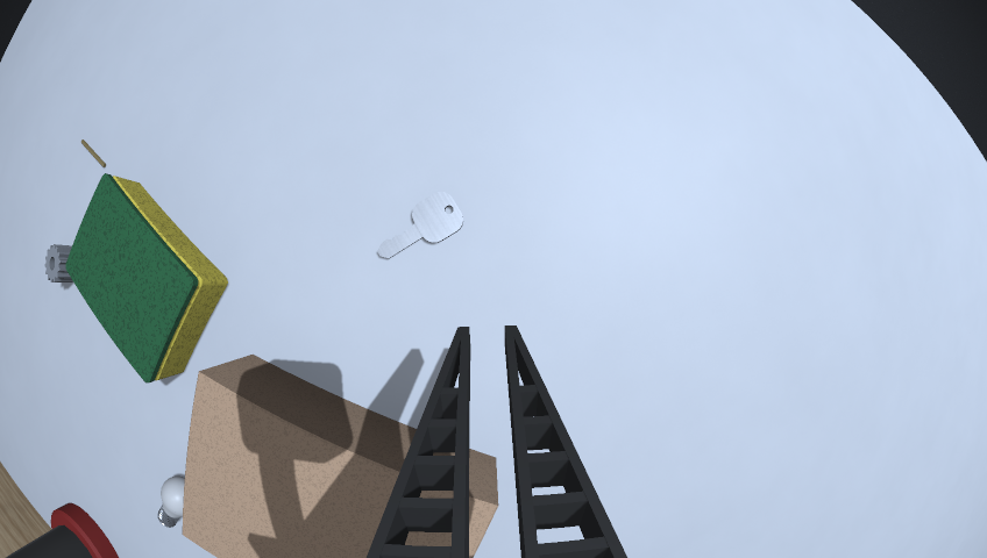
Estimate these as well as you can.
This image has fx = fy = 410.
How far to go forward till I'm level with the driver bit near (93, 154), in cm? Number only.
10.4
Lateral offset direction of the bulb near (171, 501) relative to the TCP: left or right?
left
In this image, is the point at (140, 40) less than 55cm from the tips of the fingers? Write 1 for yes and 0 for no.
1
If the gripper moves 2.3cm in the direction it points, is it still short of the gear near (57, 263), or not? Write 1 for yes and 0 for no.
1
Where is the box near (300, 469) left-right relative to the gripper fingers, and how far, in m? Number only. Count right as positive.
-0.074
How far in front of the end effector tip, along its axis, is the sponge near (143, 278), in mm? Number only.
33
